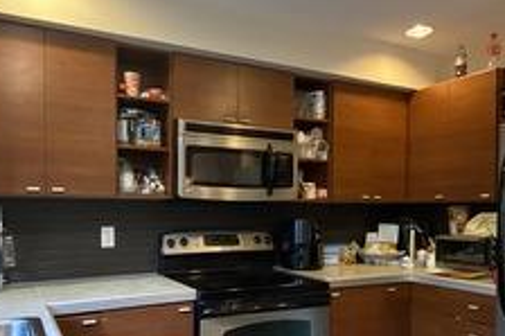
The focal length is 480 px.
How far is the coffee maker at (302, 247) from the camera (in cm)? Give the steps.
Opposite edges: (299, 217), (299, 270)
Actual size ≈ 32.9 cm
Size in pixels = 270 − 217 = 53 px
Distance from the camera = focal length × actual size ÷ size in pixels = 480 × 32.9 ÷ 53 = 298.0 cm
